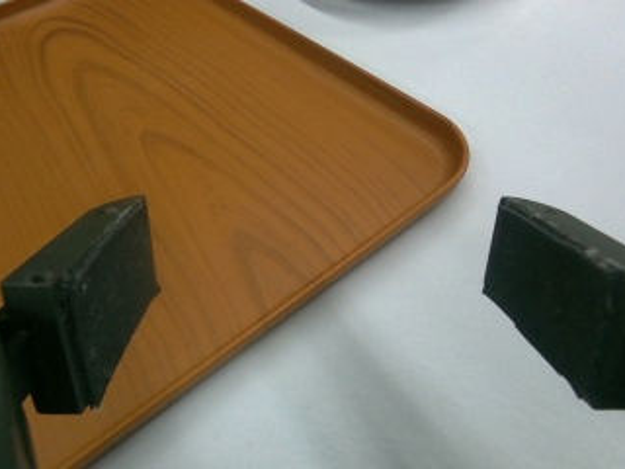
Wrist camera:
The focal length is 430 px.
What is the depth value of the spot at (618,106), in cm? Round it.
About 23 centimetres from the camera.
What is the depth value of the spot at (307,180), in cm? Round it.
About 21 centimetres from the camera.
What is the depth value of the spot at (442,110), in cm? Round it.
About 24 centimetres from the camera.
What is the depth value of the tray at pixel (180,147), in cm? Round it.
About 23 centimetres from the camera.
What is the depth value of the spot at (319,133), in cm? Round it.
About 23 centimetres from the camera.
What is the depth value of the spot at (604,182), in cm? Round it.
About 20 centimetres from the camera.
